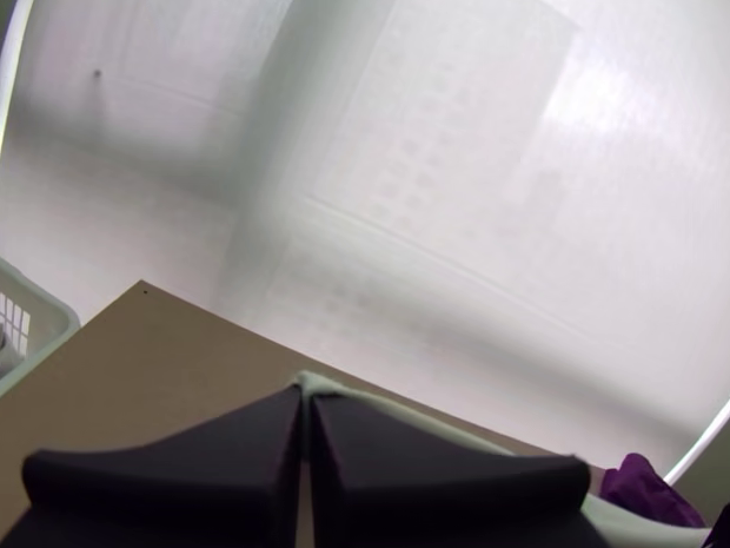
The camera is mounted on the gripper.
### what is distance of point (439, 204) to the camera
Report lengths in cm. Format: JSON
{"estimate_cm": 57}

### distance camera point (528, 535)
Report lengths in cm. Format: JSON
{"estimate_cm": 4}

### I need the actual distance from point (158, 339) to point (439, 204), not the on-screen one. Report lengths in cm. Format: JSON
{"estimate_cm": 43}

### Find the distance between point (272, 21) and the camera. Report lengths in cm. Format: JSON
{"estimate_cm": 47}

### Along the viewing direction, how far away is point (333, 134) in cm? Format: JSON
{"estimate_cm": 53}

